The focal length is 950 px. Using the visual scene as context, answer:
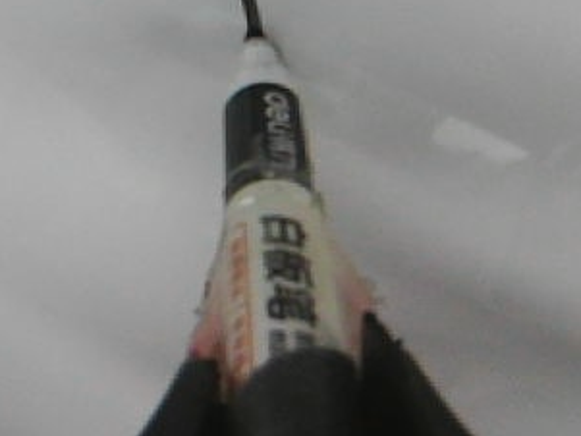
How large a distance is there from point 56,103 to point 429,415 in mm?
168

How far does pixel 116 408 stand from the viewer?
0.32 m

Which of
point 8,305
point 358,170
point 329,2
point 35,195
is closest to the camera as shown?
point 329,2

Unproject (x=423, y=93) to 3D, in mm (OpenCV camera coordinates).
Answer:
(26, -24, 184)

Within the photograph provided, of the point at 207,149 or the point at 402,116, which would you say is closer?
the point at 402,116

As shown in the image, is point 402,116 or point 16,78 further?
point 16,78

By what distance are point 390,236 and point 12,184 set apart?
11.4 centimetres

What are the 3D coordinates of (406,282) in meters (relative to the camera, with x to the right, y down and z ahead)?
(0.027, 0.015, 0.219)

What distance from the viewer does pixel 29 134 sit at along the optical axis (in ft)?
0.81

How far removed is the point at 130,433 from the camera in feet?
1.06

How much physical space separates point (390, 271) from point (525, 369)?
0.123ft

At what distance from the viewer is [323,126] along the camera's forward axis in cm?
20.1

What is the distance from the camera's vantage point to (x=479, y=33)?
6.72 inches

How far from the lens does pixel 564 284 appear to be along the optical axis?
19.8 cm

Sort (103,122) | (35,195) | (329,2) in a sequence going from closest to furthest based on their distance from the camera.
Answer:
(329,2) < (103,122) < (35,195)

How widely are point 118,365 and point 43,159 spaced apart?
0.258 ft

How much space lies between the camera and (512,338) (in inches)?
8.43

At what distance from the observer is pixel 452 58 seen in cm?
17.7

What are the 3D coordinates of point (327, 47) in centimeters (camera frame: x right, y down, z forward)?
(0.7, -3.4, 18.8)

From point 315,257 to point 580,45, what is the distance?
7.1 centimetres

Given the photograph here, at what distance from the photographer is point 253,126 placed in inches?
5.87

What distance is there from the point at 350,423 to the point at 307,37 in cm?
10.9

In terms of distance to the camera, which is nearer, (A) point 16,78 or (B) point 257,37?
(B) point 257,37
